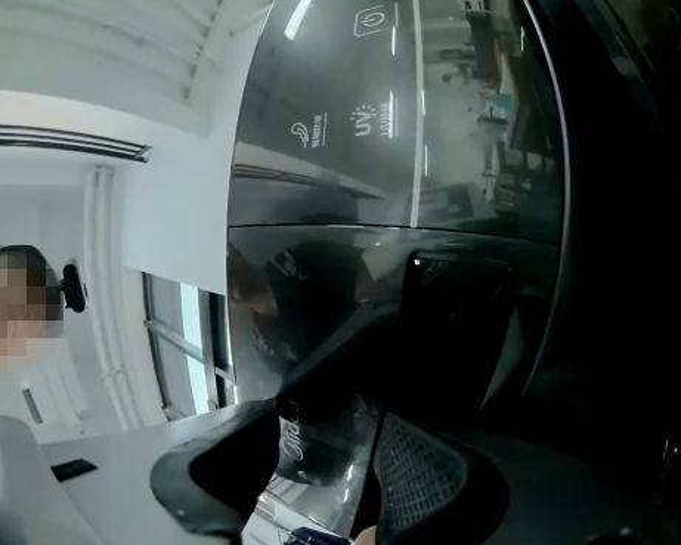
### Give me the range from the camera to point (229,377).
About 1.94 m.

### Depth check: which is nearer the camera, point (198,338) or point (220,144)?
Point (220,144).

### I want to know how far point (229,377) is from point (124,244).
About 2.41 m.

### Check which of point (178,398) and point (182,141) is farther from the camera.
Point (178,398).

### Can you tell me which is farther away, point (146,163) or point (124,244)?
Point (124,244).

